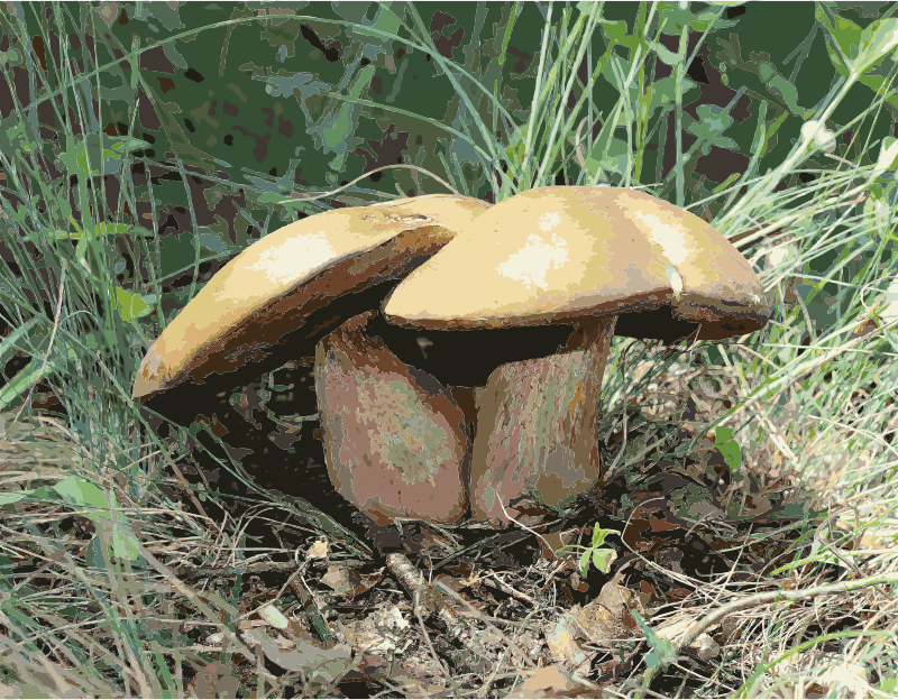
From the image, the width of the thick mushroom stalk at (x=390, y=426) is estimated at 5 centimeters.
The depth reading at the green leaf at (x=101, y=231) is 25 centimeters.
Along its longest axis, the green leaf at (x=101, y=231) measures 4 centimeters.
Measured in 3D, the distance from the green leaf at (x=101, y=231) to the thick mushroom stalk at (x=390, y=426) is 12 centimeters.
